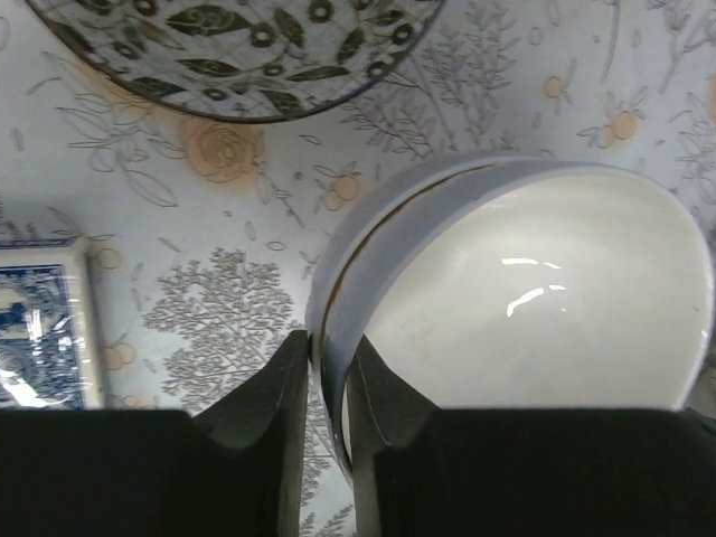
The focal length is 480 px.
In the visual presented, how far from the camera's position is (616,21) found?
20.4 centimetres

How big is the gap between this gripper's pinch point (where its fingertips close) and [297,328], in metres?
0.066

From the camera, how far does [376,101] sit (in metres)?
0.188

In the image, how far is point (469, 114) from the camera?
201 millimetres

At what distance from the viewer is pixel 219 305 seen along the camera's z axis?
19.9cm

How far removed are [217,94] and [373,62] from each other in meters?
0.043

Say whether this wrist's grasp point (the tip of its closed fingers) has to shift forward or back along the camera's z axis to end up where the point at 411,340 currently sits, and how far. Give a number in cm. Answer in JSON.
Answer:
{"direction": "forward", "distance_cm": 2.5}

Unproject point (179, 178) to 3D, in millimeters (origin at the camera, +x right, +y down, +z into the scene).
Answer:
(-67, -34, 178)

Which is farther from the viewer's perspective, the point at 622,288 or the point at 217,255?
the point at 217,255

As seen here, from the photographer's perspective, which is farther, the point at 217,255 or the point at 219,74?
the point at 217,255

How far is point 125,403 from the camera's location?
0.203m

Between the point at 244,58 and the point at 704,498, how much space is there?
0.155 m

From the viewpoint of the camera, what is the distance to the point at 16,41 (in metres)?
0.150

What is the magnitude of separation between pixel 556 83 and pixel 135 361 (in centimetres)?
21.3

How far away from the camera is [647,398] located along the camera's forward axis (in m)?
0.161

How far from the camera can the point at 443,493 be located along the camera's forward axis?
0.115ft

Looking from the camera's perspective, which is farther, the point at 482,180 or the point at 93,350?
the point at 93,350

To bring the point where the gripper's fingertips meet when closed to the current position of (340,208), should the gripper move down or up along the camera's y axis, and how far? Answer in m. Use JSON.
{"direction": "up", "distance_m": 0.045}

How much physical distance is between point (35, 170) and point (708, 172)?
0.299 meters

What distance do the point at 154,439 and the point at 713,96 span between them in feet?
0.924

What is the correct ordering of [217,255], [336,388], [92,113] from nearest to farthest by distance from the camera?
[336,388]
[92,113]
[217,255]

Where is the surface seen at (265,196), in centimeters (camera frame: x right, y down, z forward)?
(-3.7, -2.8, 18.9)

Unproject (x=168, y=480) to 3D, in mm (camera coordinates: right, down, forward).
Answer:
(-13, 15, 33)

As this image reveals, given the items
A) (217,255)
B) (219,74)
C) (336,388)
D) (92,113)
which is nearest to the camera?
(336,388)

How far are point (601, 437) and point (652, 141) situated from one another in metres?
0.240

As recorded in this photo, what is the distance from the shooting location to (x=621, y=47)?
0.684ft

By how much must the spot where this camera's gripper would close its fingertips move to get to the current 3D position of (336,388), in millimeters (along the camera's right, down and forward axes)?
(3, 10, -29)
